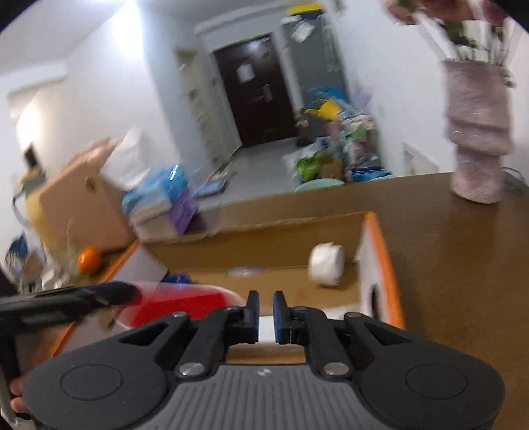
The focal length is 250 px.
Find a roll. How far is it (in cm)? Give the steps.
Position in the image: (327, 257)
Opposite edges: (324, 285), (329, 242)
Apparent span = √((329 − 324)² + (285 − 242)²) = 43 px
Actual span ≈ 4.4 cm
Depth = focal length × actual span ÷ apparent span = 250 × 4.4 ÷ 43 = 25.6 cm
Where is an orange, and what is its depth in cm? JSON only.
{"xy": [89, 260], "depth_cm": 43.1}
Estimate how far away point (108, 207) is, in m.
0.424
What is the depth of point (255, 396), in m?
0.047
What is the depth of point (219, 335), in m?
0.075
